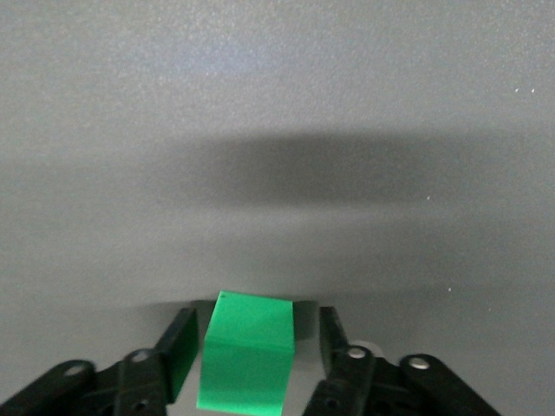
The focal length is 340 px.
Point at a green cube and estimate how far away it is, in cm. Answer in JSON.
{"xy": [249, 340], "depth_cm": 12.4}
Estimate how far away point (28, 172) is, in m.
0.136
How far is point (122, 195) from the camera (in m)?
0.139
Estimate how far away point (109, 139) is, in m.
0.132
